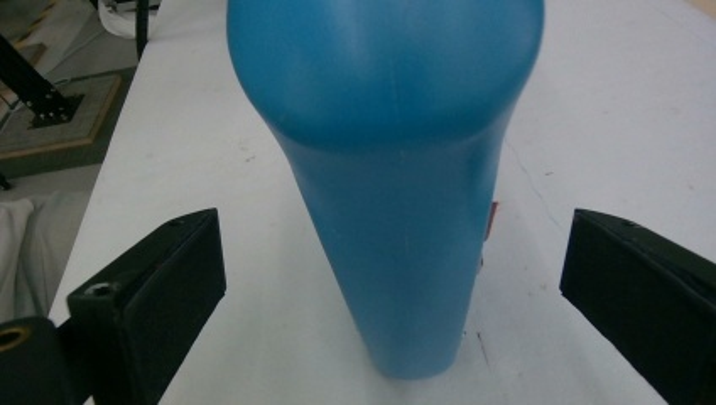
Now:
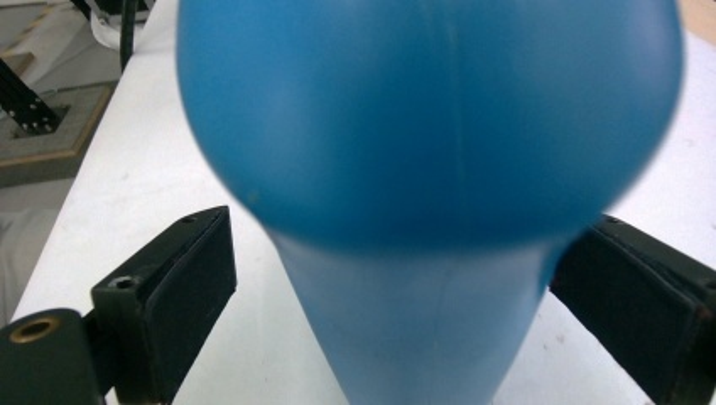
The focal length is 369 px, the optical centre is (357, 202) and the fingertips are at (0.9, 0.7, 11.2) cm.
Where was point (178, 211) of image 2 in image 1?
[200, 185]
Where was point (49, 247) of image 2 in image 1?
[86, 220]
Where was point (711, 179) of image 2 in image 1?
[704, 145]
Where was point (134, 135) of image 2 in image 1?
[154, 118]
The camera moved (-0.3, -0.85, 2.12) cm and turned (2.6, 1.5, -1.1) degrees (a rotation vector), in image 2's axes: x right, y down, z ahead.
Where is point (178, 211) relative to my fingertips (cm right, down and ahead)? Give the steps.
In image 1: (200, 185)
Lens distortion: small, but the parallax is too slight for a reliable depth
Depth by eye ≈ 23.8 cm
Right of the camera ≈ -11.7 cm
Down from the camera ≈ 0.6 cm
Offset = (right, down, depth) - fingertips = (-11.7, 0.6, 23.8) - (0.9, 0.7, 11.2) = (-12.6, -0.1, 12.6) cm
Would the fingertips close on that exact spot? no
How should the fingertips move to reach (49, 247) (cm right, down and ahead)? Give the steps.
In image 1: (86, 220)
Lens distortion: small
Corrected for the turn = (86, 220) rotated by (-2.6, -1.5, 1.1) degrees = (70, 232)
Disparity in x = 70 - 49 = 21 px
Pixels from centre = 70 - 357 = -287 px
Depth = (focal length * move right - pixels from centre * move ahead) / disparity = (369 * (-0.3) - (-287) * 2.12) / 21 = (-110.7 - (-608.44)) / 21 = 497.74 / 21 = 23.7 cm
Right of the camera ≈ -20.0 cm
Down from the camera ≈ 2.9 cm
Offset = (right, down, depth) - fingertips = (-20.0, 2.9, 23.7) - (0.9, 0.7, 11.2) = (-20.9, 2.2, 12.5) cm
Would the fingertips close on that exact spot? no
